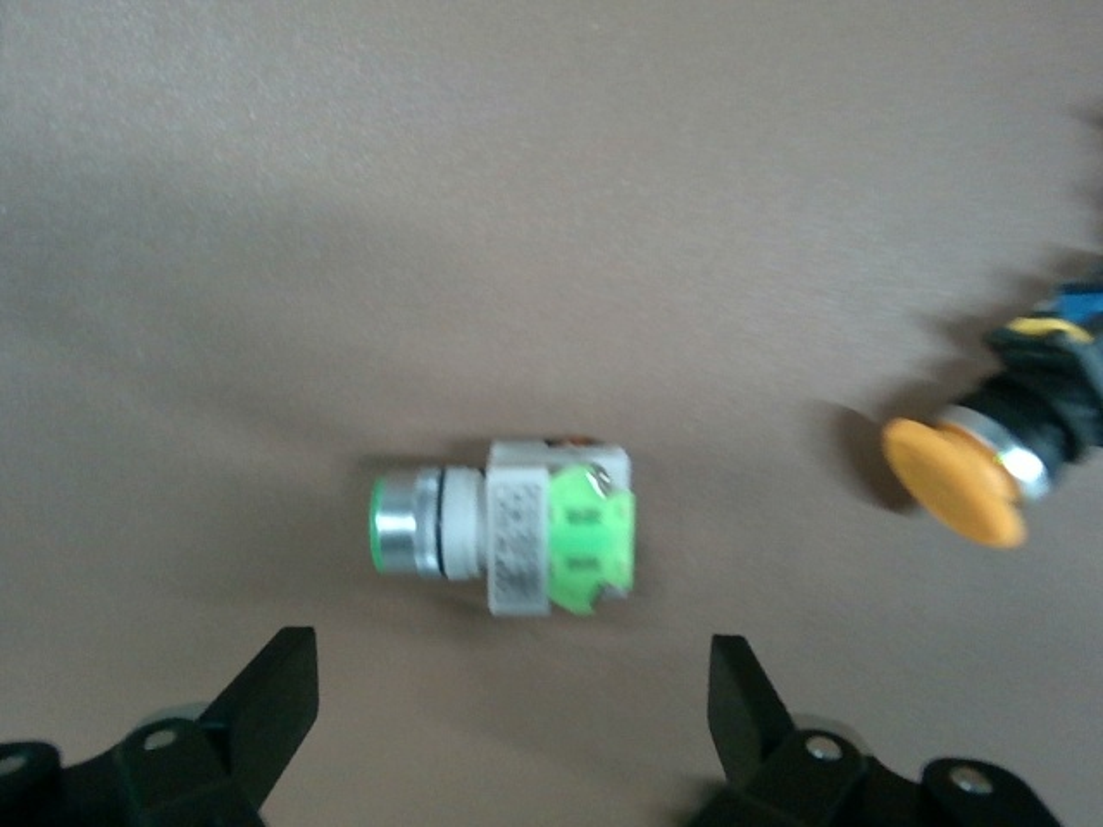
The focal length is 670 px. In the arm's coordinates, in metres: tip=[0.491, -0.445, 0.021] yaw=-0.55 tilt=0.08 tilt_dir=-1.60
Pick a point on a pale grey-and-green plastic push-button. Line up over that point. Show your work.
Pale grey-and-green plastic push-button: pixel (507, 524)
Where the gripper would land: (516, 623)
Error right in the image ~ -0.001 m
Error up in the image ~ 0.039 m
Image right, in the arm's axes = (cos(yaw), sin(yaw)) = (cos(-0.55), sin(-0.55)) = (0.853, -0.523)
Image up, in the arm's axes = (-sin(yaw), cos(yaw)) = (0.523, 0.853)
Move = error right * image right + error up * image up = -0.001 * (0.853, -0.523) + 0.039 * (0.523, 0.853) = (0.020, 0.034) m
Goal = tip + move = (0.491, -0.445) + (0.020, 0.034) = (0.511, -0.411) m
Distance to move = sqrt(0.020**2 + 0.034**2) = 0.039 m
Lined up before the move (within 0.02 m)? 0.039 >= 0.02, so no
